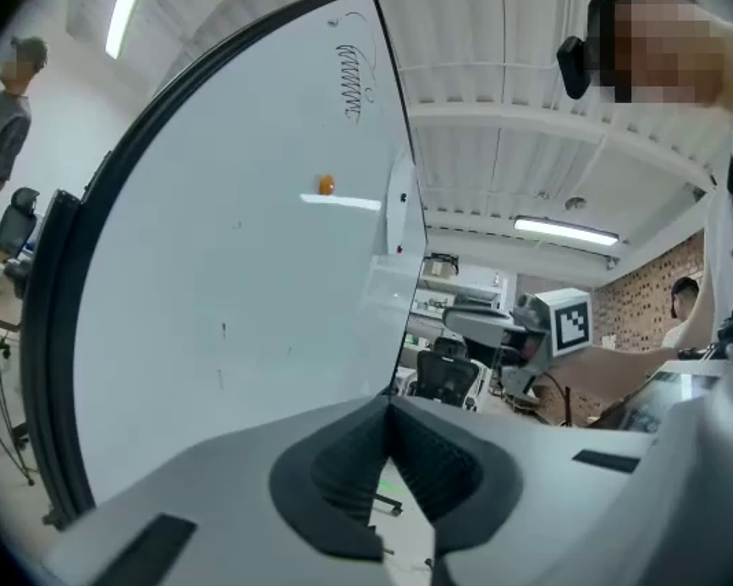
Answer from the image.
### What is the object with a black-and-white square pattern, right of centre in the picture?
It is a white box-shaped block with a black-and-white fiducial marker on its face.

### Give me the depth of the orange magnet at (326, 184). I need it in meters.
Close to 0.317m.

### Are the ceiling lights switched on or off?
Switched on

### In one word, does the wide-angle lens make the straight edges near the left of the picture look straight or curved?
Curved

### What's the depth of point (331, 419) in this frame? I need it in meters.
Depth: 0.079m.

